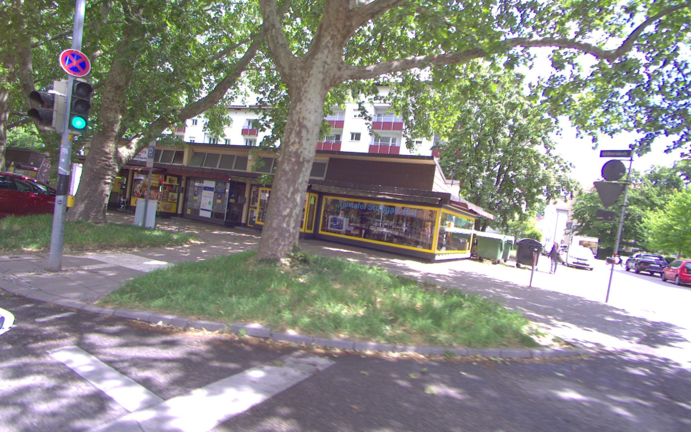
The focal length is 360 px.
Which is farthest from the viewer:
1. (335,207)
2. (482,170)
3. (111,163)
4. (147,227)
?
(482,170)

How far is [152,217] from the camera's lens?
12.8m

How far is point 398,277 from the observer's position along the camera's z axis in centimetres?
866

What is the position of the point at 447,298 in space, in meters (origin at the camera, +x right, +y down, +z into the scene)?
(1.87, 1.30, 6.61)

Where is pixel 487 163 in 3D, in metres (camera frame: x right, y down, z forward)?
(10.34, -4.35, 26.07)

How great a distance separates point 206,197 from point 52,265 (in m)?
12.3

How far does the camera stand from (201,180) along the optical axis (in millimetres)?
19262

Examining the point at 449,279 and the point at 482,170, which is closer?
the point at 449,279

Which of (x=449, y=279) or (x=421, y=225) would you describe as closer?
(x=449, y=279)

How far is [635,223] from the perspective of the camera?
2083 inches

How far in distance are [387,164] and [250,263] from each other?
9.92 meters

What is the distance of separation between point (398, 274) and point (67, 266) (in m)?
7.24

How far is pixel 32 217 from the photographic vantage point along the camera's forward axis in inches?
412

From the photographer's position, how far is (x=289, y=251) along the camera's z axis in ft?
22.8

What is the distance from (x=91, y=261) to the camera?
7304 mm

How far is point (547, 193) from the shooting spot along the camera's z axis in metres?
23.5

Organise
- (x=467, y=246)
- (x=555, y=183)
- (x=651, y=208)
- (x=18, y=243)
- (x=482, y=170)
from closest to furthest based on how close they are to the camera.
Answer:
1. (x=18, y=243)
2. (x=467, y=246)
3. (x=555, y=183)
4. (x=482, y=170)
5. (x=651, y=208)

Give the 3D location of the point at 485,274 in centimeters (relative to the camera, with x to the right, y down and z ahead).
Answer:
(497, 167, 1275)

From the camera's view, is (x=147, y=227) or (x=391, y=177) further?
(x=391, y=177)

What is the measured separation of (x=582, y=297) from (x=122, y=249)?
41.6ft

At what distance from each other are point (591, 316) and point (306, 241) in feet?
34.0

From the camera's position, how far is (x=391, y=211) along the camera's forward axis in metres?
14.2

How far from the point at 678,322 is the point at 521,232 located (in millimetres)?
33695
